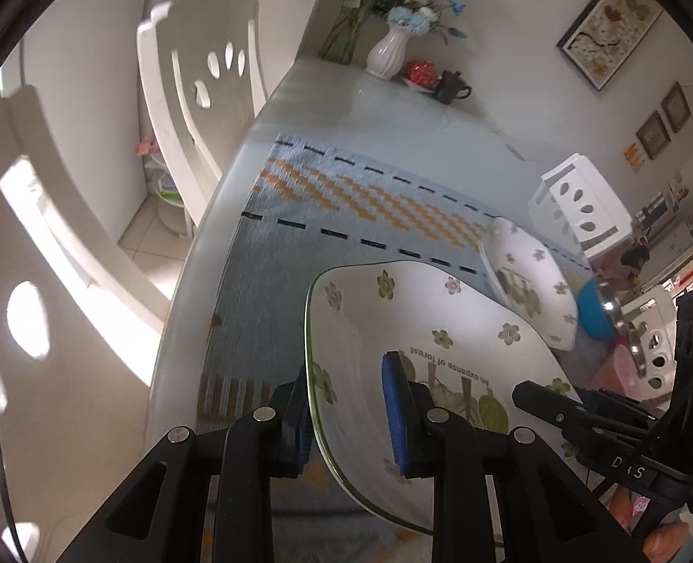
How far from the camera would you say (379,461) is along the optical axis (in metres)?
0.100

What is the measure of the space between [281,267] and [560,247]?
563 millimetres

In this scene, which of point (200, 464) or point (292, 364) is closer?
point (200, 464)

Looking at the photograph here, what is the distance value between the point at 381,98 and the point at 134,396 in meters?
0.648

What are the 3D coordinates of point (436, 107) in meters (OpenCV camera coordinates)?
(0.235, -0.460, 0.633)

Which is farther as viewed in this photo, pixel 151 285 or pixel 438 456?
pixel 151 285

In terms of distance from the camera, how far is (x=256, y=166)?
0.893ft

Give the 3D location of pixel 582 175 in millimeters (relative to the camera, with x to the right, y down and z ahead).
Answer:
(763, -350, 651)

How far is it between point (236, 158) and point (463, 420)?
0.304 m

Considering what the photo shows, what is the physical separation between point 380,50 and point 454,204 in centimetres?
51.4

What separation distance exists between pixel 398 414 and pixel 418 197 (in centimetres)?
31.1

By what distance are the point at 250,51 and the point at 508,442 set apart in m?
0.633

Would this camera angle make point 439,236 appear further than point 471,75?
No

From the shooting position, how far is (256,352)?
0.181 metres

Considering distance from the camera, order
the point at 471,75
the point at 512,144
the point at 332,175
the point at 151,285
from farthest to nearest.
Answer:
1. the point at 512,144
2. the point at 471,75
3. the point at 332,175
4. the point at 151,285

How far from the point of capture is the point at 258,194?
0.834 feet

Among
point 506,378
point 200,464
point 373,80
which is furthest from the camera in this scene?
point 373,80

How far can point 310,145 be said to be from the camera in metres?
0.322

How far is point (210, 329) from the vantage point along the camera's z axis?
17.7cm

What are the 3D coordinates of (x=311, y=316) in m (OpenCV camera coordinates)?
(-0.015, 0.015, 0.119)

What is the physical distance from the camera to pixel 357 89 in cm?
50.6

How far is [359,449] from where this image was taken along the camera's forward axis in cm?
9.5

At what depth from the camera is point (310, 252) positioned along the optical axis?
0.240 metres
